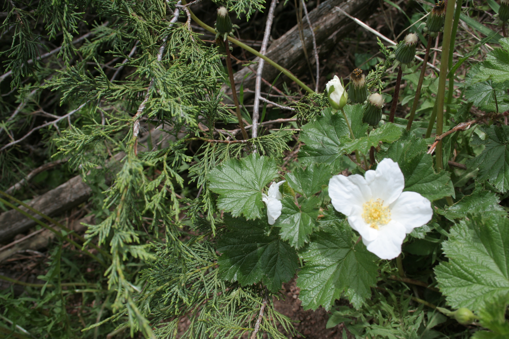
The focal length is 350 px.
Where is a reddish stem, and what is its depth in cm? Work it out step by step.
Location: (395, 95)
Endpoints: (390, 122), (400, 66)
Span in the image = √((400 − 390)² + (122 − 66)²) = 57 px
Actual span ≈ 3.5 cm
Distance from the camera = focal length × actual span / span in the image = 350 × 3.5 / 57 = 21.5 cm
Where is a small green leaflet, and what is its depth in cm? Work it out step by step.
Location: (335, 268)
Endpoints: (315, 309), (350, 229)
Span in the image = √((350 − 315)² + (309 − 229)²) = 87 px
Actual span ≈ 4.9 cm
Distance from the camera = focal length × actual span / span in the image = 350 × 4.9 / 87 = 19.7 cm
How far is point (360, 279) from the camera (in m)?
0.188
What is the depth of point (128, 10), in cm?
22.2
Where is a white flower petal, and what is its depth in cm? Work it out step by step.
Location: (386, 181)
Endpoints: (385, 158), (386, 205)
Span in the image = √((386 − 385)² + (205 − 158)²) = 47 px
Actual span ≈ 2.4 cm
Distance from the camera = focal length × actual span / span in the image = 350 × 2.4 / 47 = 17.9 cm
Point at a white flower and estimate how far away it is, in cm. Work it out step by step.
Location: (379, 207)
Endpoints: (334, 176), (411, 230)
Span in the image = √((411 − 334)² + (230 − 176)²) = 94 px
Actual span ≈ 4.8 cm
Distance from the camera = focal length × actual span / span in the image = 350 × 4.8 / 94 = 17.9 cm
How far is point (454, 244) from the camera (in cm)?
18.9
